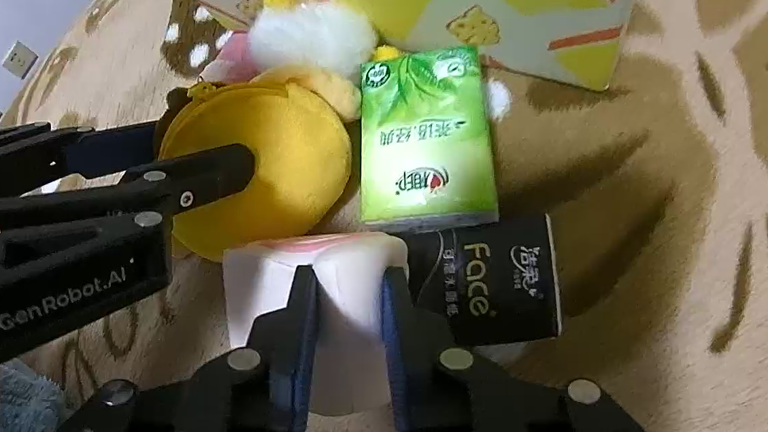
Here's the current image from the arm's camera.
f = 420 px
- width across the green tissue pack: 0.051 m
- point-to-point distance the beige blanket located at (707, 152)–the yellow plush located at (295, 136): 0.183 m
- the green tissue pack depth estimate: 0.156 m
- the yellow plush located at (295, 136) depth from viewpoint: 0.162 m
